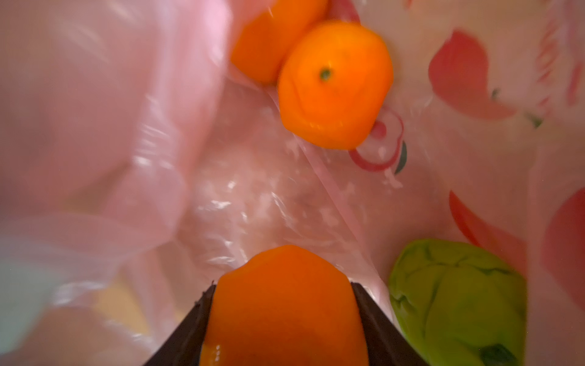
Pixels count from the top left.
How much distance separates the camera from the spot at x=213, y=183? Answer: 0.178 m
How far away does the spot at x=439, y=338 sit from the point where this was shot? Answer: 0.100 m
I'd like the distance from the camera to the spot at x=447, y=145. Answer: 0.153 m
Is the spot at x=212, y=303 less than 0.2 m from the camera? Reply YES or NO. Answer: YES
Find the distance between the spot at x=439, y=338 and the spot at x=213, y=183. Answer: 0.173 m
How far away does the spot at x=263, y=241 sit from the point where this was shot? Answer: 0.169 m
Please tell me the depth of the spot at x=391, y=152 as seen from the camera. Answer: 0.158 m
